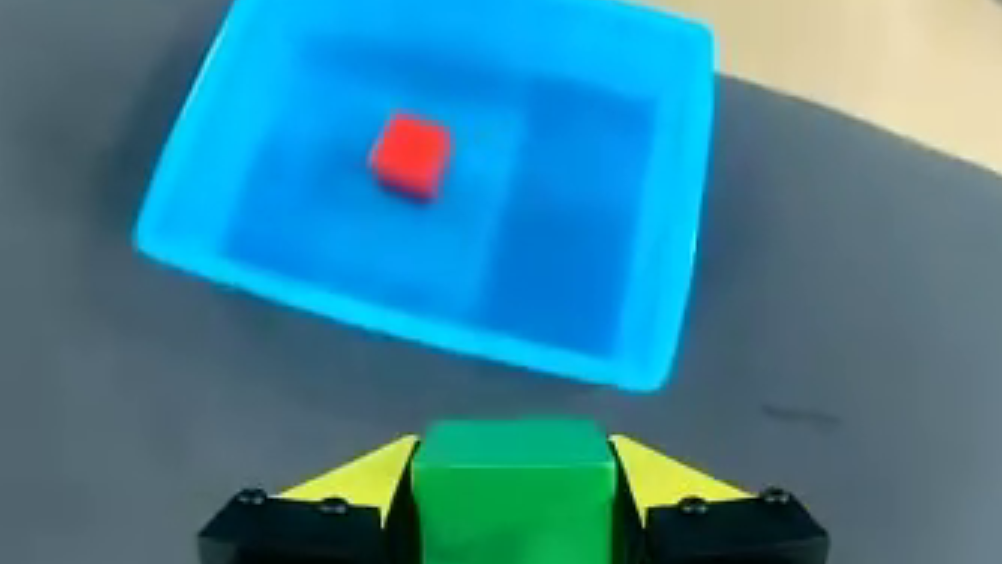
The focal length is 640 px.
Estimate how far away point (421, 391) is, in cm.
29.0
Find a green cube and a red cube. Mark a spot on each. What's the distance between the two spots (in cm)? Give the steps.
Green cube: at (514, 493), depth ≈ 9.8 cm
Red cube: at (412, 148), depth ≈ 29.2 cm
Gap in the image plane ≈ 9.5 cm
Depth gap = 29.2 − 9.8 = 19.4 cm
Total distance = √(gap in the image plane² + depth gap²) = √(9.5² + 19.4²) = 21.6 cm
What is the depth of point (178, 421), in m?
0.27
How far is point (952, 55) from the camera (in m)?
1.28
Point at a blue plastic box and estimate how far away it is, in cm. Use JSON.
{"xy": [547, 262], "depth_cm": 31.2}
